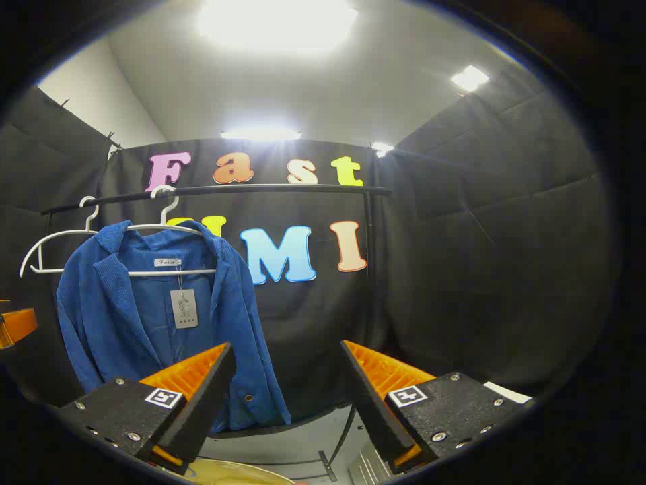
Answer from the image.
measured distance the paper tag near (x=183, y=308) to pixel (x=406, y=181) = 118 centimetres.
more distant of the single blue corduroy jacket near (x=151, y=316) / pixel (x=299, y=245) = Pixel (x=299, y=245).
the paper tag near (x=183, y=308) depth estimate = 33 centimetres.
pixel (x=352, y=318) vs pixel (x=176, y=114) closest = Pixel (x=352, y=318).
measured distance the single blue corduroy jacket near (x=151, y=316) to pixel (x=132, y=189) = 101 centimetres.
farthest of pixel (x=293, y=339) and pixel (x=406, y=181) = Pixel (x=406, y=181).
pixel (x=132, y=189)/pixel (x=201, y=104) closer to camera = Pixel (x=132, y=189).
